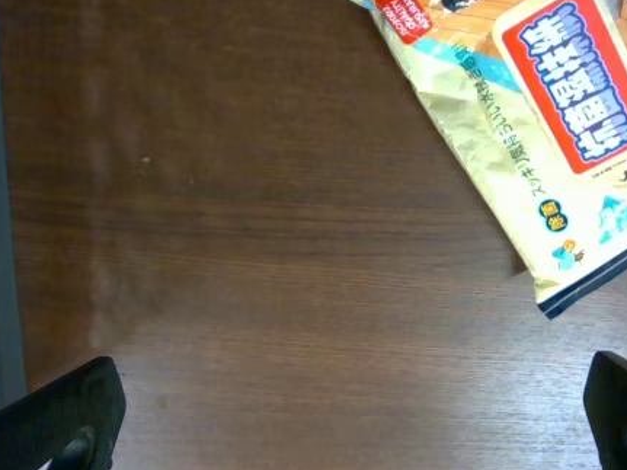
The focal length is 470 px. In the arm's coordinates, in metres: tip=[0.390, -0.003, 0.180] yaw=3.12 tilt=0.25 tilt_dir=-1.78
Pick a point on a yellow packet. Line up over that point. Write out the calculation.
Yellow packet: pixel (512, 28)
Spot straight below the gripper: (341, 204)
Error right in the picture ≈ 0.084 m
Error up in the picture ≈ 0.095 m
Picture right, in the arm's axes = (cos(yaw), sin(yaw)) = (cos(3.12), sin(3.12)) = (-1.000, 0.022)
Picture up, in the arm's axes = (-sin(yaw), cos(yaw)) = (-0.022, -1.000)
Move = error right × picture right + error up × picture up = 0.084 × (-1.000, 0.022) + 0.095 × (-0.022, -1.000) = (-0.086, -0.093) m
Target = tip + move = (0.390, -0.003) + (-0.086, -0.093) = (0.304, -0.096) m
Distance to move = √((-0.086)² + (-0.093)²) = 0.127 m
Lined up already (within 0.02 m)? 0.127 ≥ 0.02, so no
